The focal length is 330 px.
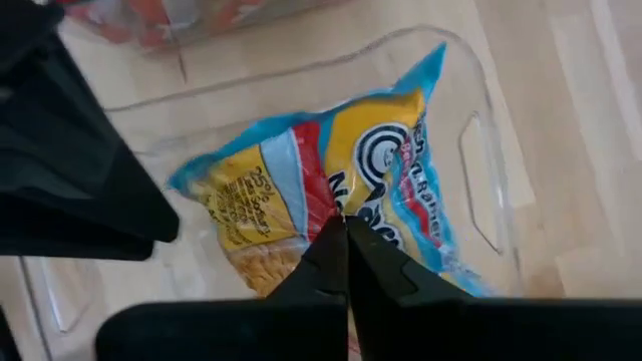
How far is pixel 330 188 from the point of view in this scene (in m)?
0.11

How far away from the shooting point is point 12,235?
0.308ft

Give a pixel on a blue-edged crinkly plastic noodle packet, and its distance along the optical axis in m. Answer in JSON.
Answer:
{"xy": [331, 191], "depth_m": 0.106}

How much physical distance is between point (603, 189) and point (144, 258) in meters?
0.32

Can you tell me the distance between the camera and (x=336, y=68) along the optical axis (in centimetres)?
26.3

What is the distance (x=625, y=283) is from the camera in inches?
10.20

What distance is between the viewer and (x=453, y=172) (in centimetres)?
26.3

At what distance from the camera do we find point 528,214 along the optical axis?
0.26 m

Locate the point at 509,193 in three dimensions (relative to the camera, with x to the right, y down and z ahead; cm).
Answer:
(15.2, 0.9, 26.1)

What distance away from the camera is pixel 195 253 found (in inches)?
11.01

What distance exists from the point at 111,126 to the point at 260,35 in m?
0.19

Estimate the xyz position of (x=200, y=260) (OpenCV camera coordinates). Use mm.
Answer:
(-105, 68, 280)

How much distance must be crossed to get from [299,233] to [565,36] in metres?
0.28

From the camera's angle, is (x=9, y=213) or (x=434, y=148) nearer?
(x=9, y=213)

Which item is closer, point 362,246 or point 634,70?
point 362,246

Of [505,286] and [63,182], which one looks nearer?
[63,182]

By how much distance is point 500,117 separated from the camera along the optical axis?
0.26 meters

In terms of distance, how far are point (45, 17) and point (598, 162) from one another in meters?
0.34
